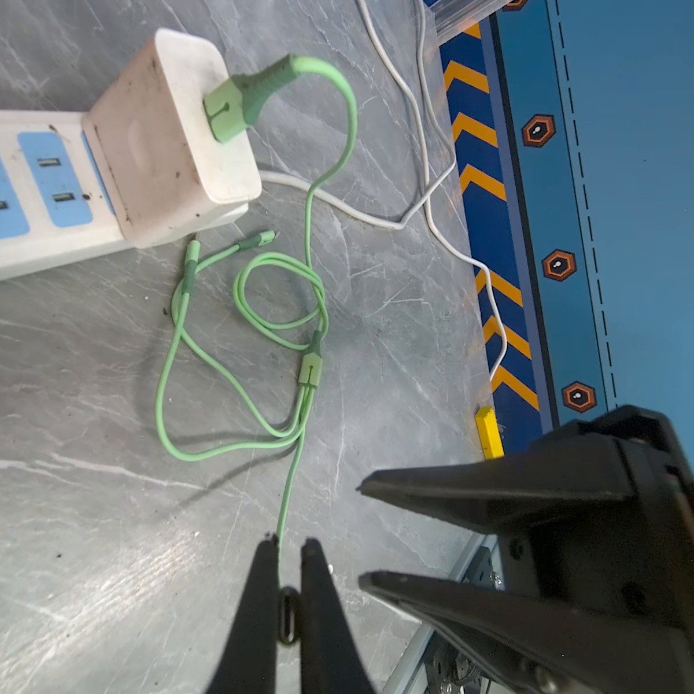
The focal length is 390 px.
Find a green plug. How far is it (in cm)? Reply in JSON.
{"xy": [231, 104], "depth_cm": 13.0}
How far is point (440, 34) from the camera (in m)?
0.650
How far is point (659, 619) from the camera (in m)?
0.106
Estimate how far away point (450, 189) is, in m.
0.585
